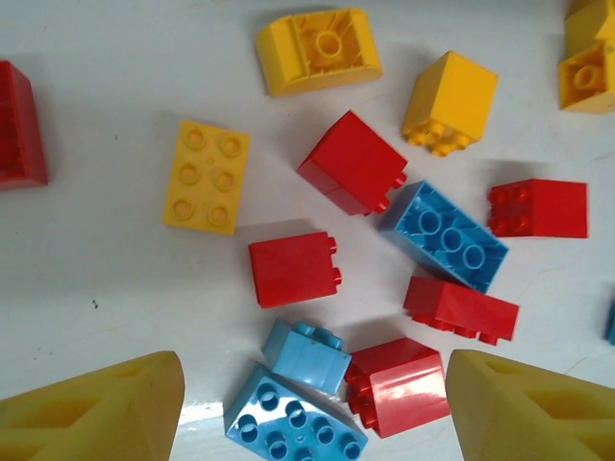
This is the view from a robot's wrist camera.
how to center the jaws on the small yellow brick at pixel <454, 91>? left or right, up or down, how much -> 7.2 cm right, then 5.3 cm up
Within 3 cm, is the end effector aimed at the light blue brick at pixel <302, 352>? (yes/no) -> No
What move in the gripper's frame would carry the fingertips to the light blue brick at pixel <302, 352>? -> 0.5 cm left, then 4.8 cm down, then 5.6 cm forward
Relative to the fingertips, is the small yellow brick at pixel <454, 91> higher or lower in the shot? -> Higher
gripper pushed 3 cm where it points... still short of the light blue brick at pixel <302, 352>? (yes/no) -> Yes
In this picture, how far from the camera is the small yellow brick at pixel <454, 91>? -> 19.1 cm
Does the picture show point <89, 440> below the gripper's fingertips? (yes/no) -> Yes
